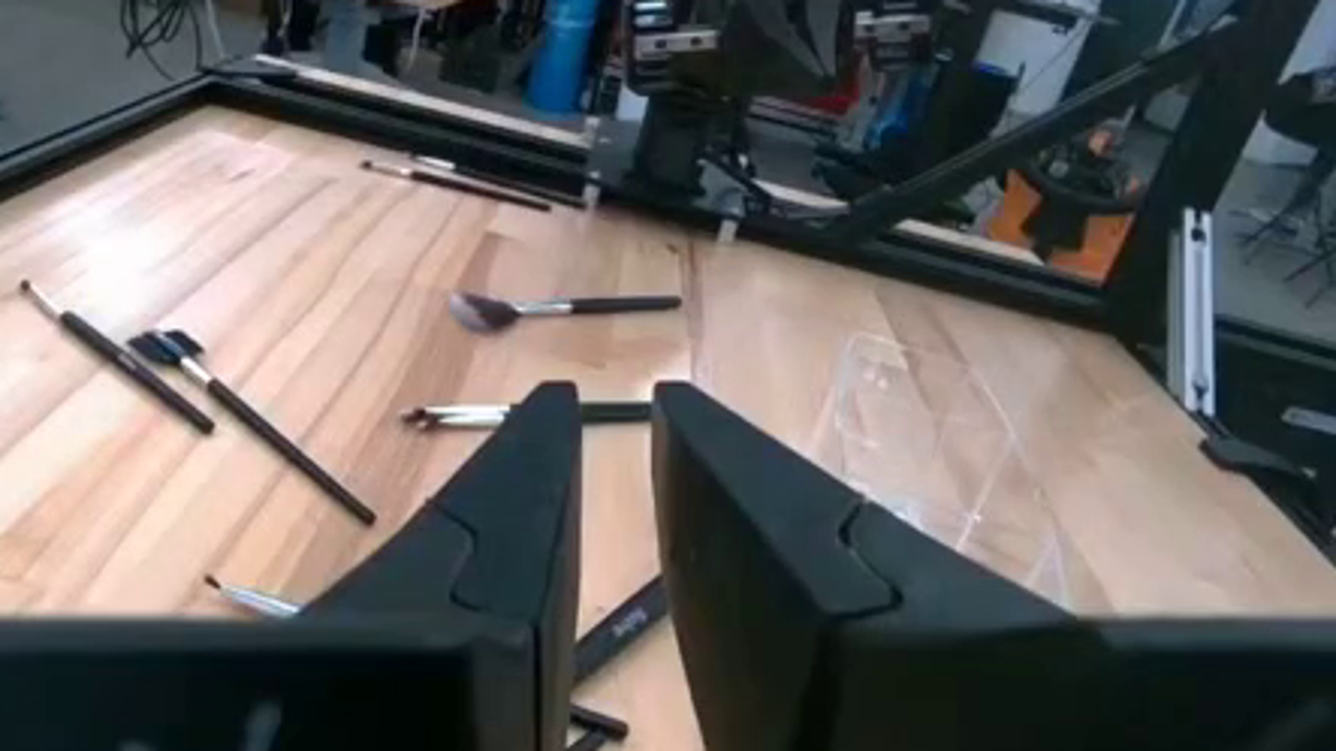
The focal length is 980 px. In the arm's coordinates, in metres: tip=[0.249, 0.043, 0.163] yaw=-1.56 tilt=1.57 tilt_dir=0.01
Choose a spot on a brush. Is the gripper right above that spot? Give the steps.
Brush: at (484, 315)
Spot straight below the gripper: below the image
Gap right in the image ≈ -0.001 m
Gap up in the image ≈ 0.399 m
Image right, in the arm's axes = (cos(yaw), sin(yaw)) = (cos(-1.56), sin(-1.56)) = (0.011, -1.000)
Image up, in the arm's axes = (-sin(yaw), cos(yaw)) = (1.000, 0.011)
Move = gap right * image right + gap up * image up = -0.001 * (0.011, -1.000) + 0.399 * (1.000, 0.011) = (0.399, 0.005) m
Target = tip + move = (0.249, 0.043) + (0.399, 0.005) = (0.648, 0.048) m
Length of the move = sqrt(0.399^2 + 0.005^2) = 0.399 m
Lined up (within 0.02 m)? 0.399 >= 0.02, so no
